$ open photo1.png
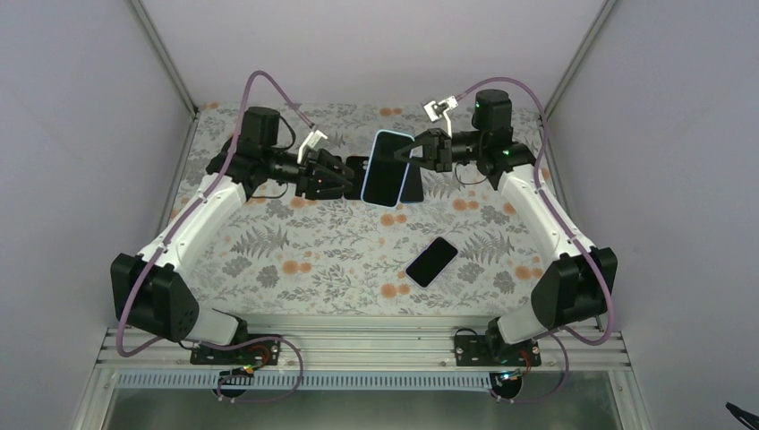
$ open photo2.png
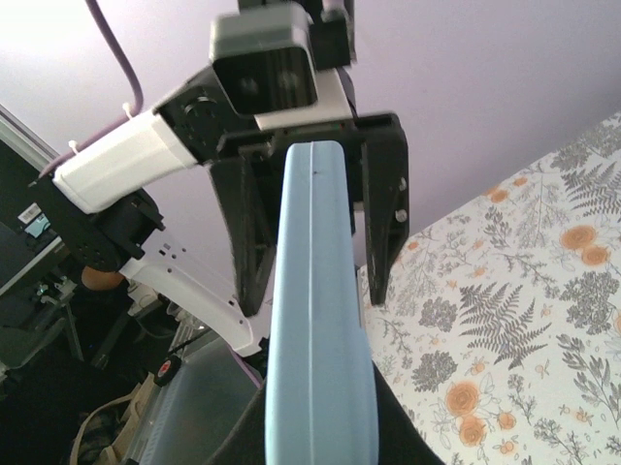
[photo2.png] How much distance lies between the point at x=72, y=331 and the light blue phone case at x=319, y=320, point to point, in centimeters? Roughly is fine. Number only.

376

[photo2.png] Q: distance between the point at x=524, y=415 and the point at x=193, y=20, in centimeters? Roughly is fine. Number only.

69

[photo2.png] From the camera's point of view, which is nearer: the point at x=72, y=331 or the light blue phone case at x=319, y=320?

light blue phone case at x=319, y=320

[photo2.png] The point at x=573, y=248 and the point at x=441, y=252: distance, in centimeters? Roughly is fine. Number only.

20

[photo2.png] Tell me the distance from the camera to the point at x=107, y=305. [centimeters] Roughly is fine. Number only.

354

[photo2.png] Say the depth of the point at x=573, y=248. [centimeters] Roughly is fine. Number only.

51

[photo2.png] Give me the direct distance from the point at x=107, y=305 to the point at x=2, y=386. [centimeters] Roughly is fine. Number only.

97

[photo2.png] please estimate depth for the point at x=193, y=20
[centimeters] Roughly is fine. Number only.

65

